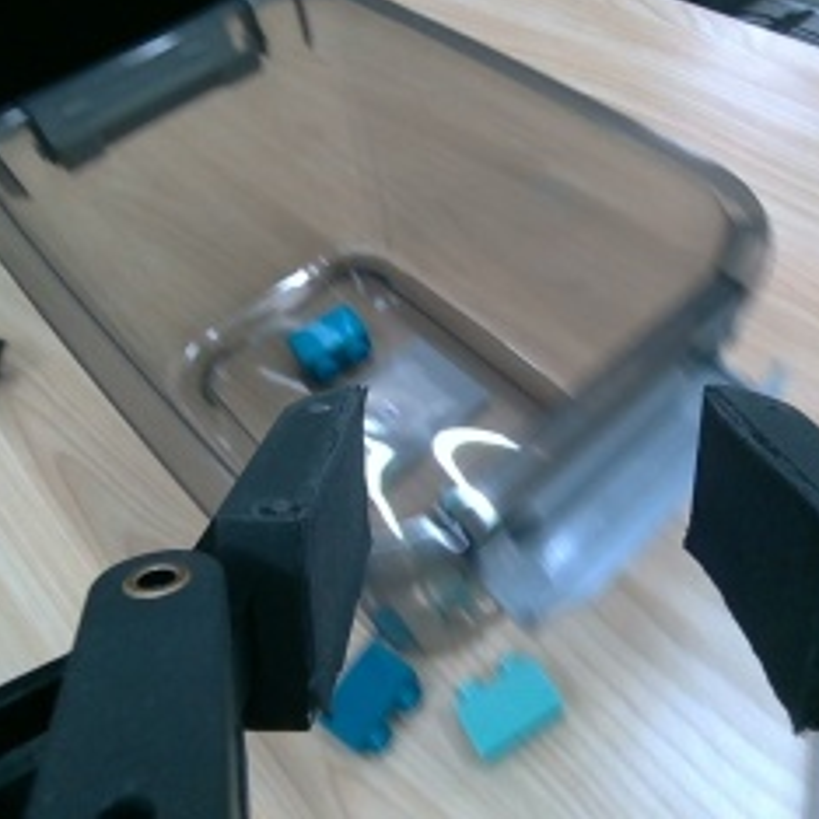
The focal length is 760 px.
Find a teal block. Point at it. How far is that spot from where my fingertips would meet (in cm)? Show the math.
Where the fingertips would meet: at (530, 456), depth ≈ 11.2 cm
Teal block: at (512, 705), depth ≈ 24.2 cm
Forward = object depth − fingertip depth = 24.2 − 11.2 = 13.0 cm
Right of the fingertips ≈ 0.5 cm
Down from the fingertips ≈ 8.9 cm
Distance = √(forward² + right² + down²) = √(13.0² + 0.5² + 8.9²) = 15.8 cm
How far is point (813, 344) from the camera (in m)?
0.333
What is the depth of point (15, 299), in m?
0.401
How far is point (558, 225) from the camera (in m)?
0.278
